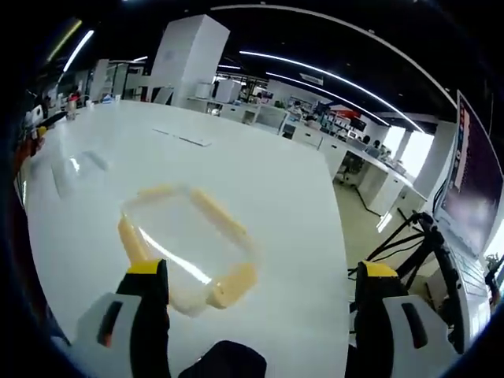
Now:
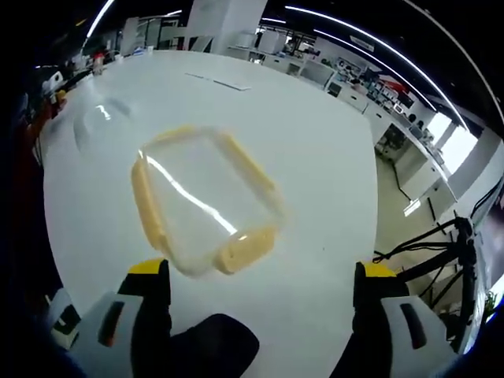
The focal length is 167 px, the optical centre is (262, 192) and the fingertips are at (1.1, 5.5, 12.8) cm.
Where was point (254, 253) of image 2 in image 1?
[241, 288]
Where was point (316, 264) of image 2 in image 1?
[297, 291]
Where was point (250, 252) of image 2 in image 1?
[237, 287]
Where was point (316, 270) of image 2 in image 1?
[298, 295]
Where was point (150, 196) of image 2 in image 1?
[141, 250]
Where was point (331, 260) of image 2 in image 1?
[310, 284]
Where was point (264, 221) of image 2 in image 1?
[243, 262]
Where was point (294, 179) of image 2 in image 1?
[262, 223]
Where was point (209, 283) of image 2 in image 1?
[206, 319]
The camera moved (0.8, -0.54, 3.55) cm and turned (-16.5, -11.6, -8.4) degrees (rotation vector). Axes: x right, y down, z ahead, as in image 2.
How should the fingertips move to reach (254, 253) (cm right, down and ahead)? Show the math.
Match in image 1: (241, 288)
Lens distortion: too large to triangulate
Estimated depth ~ 16.4 cm
Right of the camera ~ -0.8 cm
Down from the camera ~ 6.4 cm
Offset = (right, down, depth) - fingertips = (-0.8, 6.4, 16.4) - (1.1, 5.5, 12.8) = (-1.9, 0.9, 3.6) cm
Between the fingers? no
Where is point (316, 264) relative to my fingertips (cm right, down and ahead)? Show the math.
Match in image 1: (297, 291)
Lens distortion: too large to triangulate
Estimated depth ~ 17.7 cm
Right of the camera ~ 6.4 cm
Down from the camera ~ 8.6 cm
Offset = (right, down, depth) - fingertips = (6.4, 8.6, 17.7) - (1.1, 5.5, 12.8) = (5.3, 3.1, 4.9) cm
Between the fingers? no
